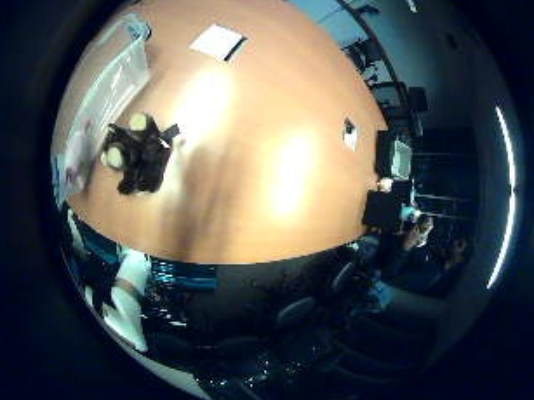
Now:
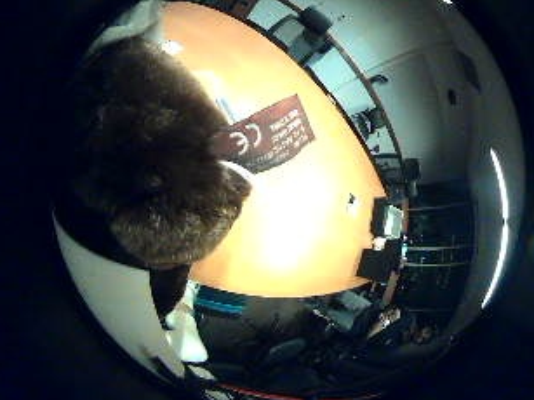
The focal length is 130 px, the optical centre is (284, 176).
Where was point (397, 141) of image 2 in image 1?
[396, 76]
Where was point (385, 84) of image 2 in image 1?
[376, 15]
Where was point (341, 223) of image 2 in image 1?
[338, 156]
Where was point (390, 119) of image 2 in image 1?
[386, 51]
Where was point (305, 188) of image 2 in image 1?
[272, 101]
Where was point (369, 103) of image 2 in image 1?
[361, 34]
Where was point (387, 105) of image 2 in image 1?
[380, 36]
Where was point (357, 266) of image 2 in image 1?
[362, 213]
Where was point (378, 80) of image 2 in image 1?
[367, 11]
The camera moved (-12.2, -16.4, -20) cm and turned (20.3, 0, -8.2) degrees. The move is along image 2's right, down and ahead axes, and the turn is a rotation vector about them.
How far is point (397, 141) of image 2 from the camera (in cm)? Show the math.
Match in image 1: (396, 76)
Lens distortion: too large to triangulate
Depth ≈ 236.2 cm
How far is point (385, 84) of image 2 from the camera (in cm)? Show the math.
Match in image 1: (376, 15)
Lens distortion: too large to triangulate
Depth ≈ 164.3 cm
